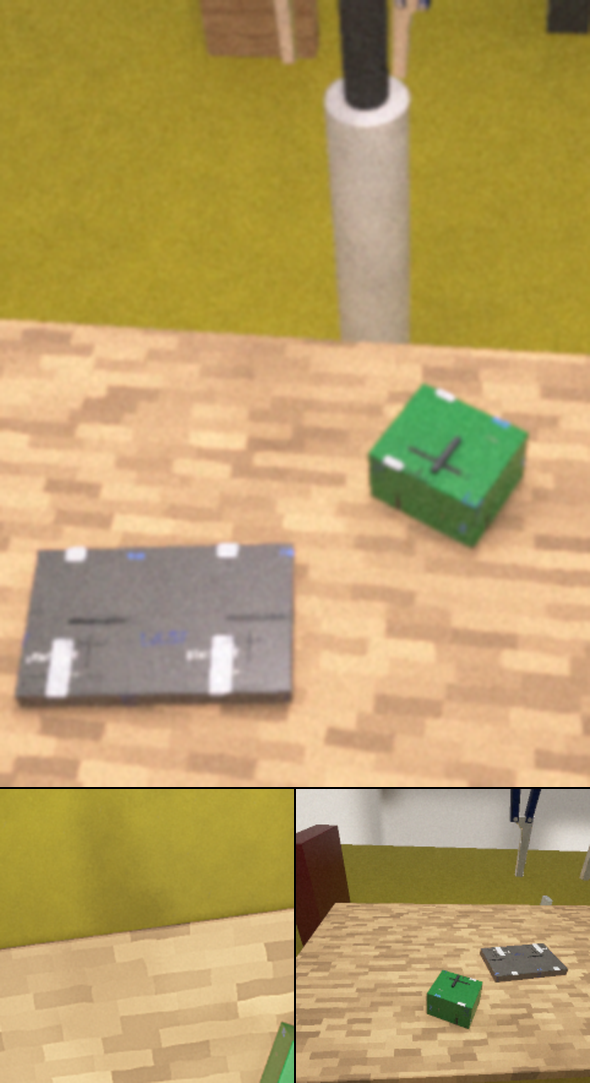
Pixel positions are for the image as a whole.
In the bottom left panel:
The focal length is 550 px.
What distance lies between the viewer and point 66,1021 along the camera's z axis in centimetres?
47.8

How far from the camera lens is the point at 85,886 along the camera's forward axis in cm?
109.3

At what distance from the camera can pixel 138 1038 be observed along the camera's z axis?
0.472 m

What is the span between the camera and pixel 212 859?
106.2cm

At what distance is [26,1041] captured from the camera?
48.3 centimetres
